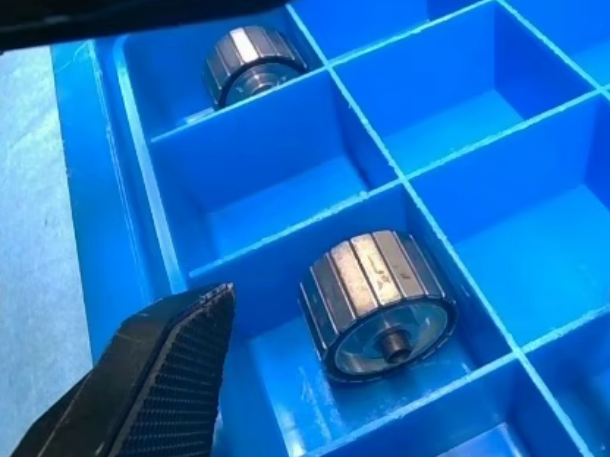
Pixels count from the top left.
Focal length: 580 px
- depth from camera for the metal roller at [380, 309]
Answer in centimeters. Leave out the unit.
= 12.4
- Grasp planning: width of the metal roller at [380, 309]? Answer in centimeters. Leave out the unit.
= 3.2
